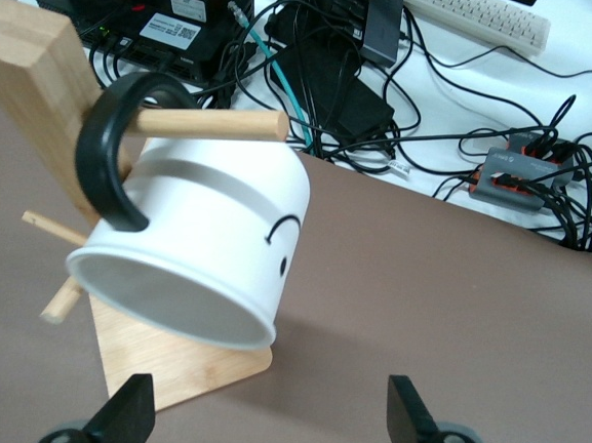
What translation, sideways and vertical only, points the jaws at the wooden stand located at (24, 57)?
left 7.1 cm and up 12.3 cm
